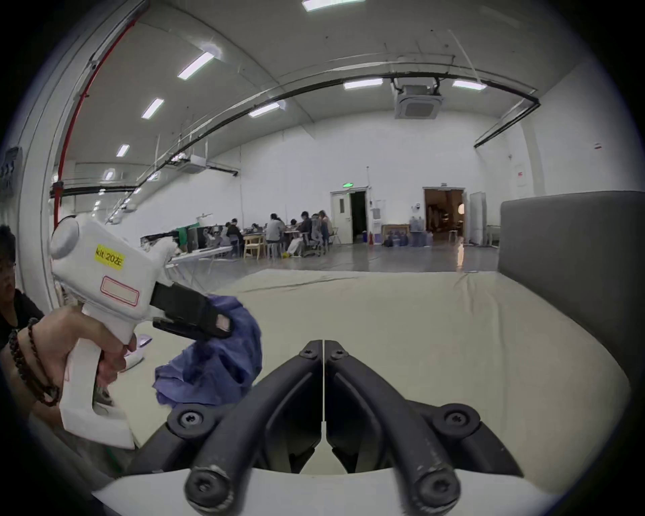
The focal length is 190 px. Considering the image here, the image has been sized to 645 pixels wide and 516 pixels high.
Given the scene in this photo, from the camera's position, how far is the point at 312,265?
4.122 metres

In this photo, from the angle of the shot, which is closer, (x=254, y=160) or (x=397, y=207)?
(x=397, y=207)

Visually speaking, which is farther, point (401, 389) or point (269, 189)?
point (269, 189)

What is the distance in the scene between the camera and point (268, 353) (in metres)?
0.519

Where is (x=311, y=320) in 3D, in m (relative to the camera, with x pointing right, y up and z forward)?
(-0.042, -0.243, 0.721)

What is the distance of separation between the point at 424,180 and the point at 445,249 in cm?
267.9

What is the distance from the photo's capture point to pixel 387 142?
19.774 feet

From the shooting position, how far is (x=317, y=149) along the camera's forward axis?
6889 millimetres

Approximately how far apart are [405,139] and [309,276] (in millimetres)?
7116

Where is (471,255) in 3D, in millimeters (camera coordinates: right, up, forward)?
(3849, 60, 3955)

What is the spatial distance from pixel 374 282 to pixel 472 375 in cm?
83.1

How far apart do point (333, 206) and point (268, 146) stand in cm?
421.1

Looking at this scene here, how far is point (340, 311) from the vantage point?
78.2cm

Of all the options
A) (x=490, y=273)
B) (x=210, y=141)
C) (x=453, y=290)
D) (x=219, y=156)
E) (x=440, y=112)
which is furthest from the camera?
(x=219, y=156)

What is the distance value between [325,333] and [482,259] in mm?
4737

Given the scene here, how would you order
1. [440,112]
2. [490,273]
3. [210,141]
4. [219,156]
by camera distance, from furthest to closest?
[219,156], [210,141], [440,112], [490,273]

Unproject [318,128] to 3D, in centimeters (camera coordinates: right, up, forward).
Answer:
(-13.8, 529.6, 667.3)

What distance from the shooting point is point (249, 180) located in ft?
26.499

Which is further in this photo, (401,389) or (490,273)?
(490,273)

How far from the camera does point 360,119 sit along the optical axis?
6098 mm

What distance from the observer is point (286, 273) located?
4.807 ft

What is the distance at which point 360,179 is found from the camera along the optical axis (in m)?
6.658

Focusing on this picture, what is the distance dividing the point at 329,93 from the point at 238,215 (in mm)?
6717
